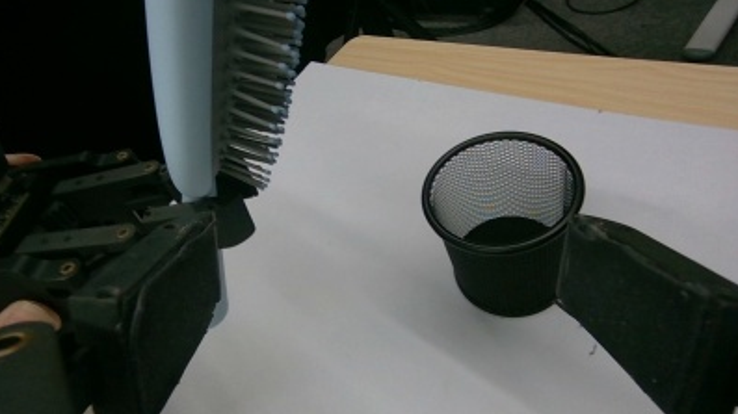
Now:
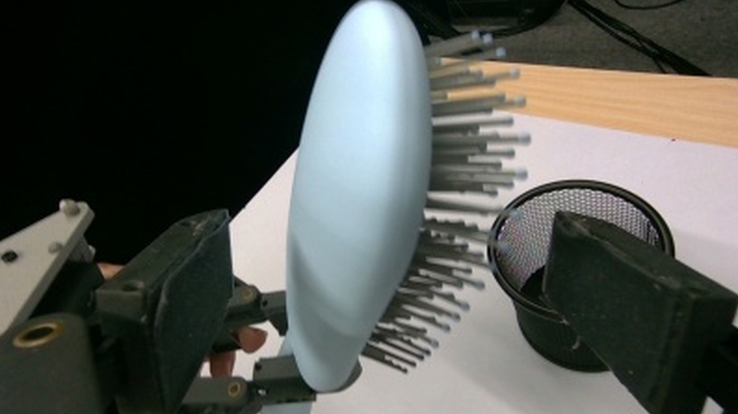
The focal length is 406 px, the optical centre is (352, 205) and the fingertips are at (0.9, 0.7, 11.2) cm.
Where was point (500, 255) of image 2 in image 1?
[436, 202]
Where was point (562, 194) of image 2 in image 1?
[498, 143]
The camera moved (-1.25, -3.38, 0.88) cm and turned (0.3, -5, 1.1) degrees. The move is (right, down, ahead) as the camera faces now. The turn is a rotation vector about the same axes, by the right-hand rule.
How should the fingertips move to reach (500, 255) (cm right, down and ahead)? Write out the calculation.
Same point in image 1: (436, 202)
Lens distortion: small
Corrected for the turn = (436, 202) rotated by (-0.3, 5, -1.1) degrees = (474, 202)
Shift in y = 202 − 255 = -53 px
Pixels from centre = 202 − 205 = -3 px
Depth = (focal length × move down − pixels from centre × move ahead) / shift = (406 × (-3.38) − (-3) × 0.88) / (-53) = (-1372.28 − (-2.64)) / (-53) = -1369.64 / (-53) = 25.8 cm
Right of the camera = (x − centre x) × depth / focal length = (500 − 352) × 25.8 / 406 = 9.4 cm
Down from the camera = (y − centre y) × depth / focal length = (255 − 205) × 25.8 / 406 = 3.2 cm
From the fingertips = (right, down, depth) − fingertips = (9.4, 3.2, 25.8) − (0.9, 0.7, 11.2) = (8.5, 2.5, 14.6) cm
Between the fingers? no
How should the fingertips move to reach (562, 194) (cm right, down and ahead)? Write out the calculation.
Same point in image 1: (498, 143)
Lens distortion: small
Corrected for the turn = (498, 143) rotated by (-0.3, 5, -1.1) degrees = (538, 140)
Shift in y = 140 − 194 = -54 px
Pixels from centre = 140 − 205 = -65 px
Depth = (focal length × move down − pixels from centre × move ahead) / shift = (406 × (-3.38) − (-65) × 0.88) / (-54) = (-1372.28 − (-57.2)) / (-54) = -1315.08 / (-54) = 24.4 cm
Right of the camera = (x − centre x) × depth / focal length = (562 − 352) × 24.4 / 406 = 12.6 cm
Down from the camera = (y − centre y) × depth / focal length = (194 − 205) × 24.4 / 406 = -0.7 cm
From the fingertips = (right, down, depth) − fingertips = (12.6, -0.7, 24.4) − (0.9, 0.7, 11.2) = (11.7, -1.4, 13.2) cm
Between the fingers? no
